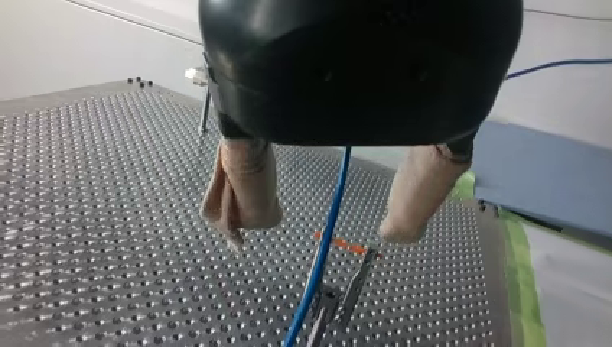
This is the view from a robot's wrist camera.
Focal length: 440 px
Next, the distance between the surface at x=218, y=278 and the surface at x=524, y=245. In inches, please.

20.8 inches

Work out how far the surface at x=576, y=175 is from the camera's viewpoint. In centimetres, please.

101.5 centimetres

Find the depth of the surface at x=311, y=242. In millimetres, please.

558 millimetres

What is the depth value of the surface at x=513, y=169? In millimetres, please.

994 millimetres

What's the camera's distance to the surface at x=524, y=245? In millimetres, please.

729 millimetres

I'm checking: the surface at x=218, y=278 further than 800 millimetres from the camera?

no

